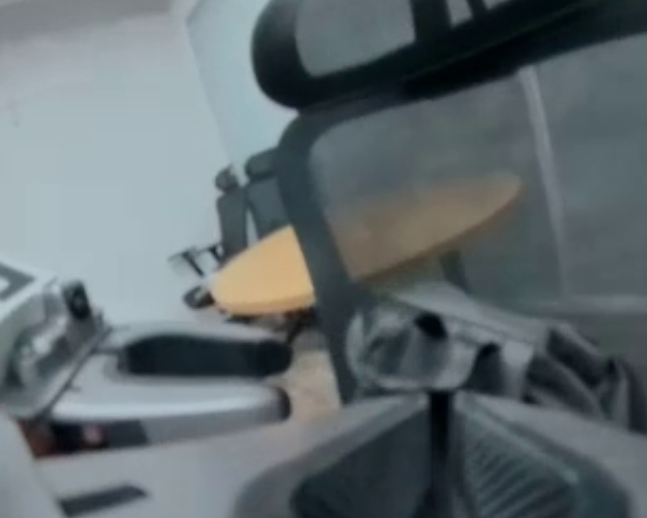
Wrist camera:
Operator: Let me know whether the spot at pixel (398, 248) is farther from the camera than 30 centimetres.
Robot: yes
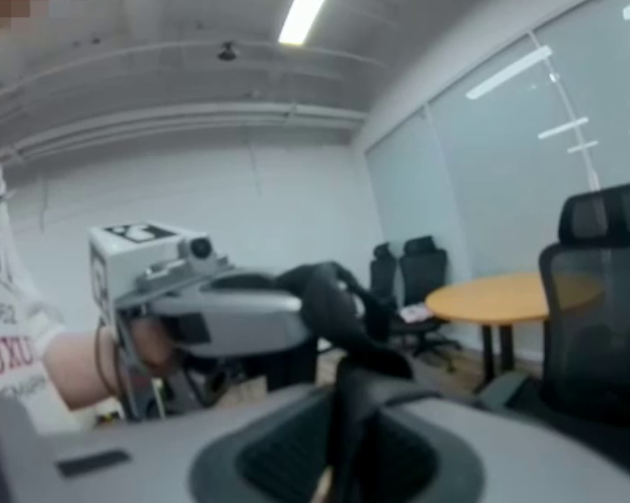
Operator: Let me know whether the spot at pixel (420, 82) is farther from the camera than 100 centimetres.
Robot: yes
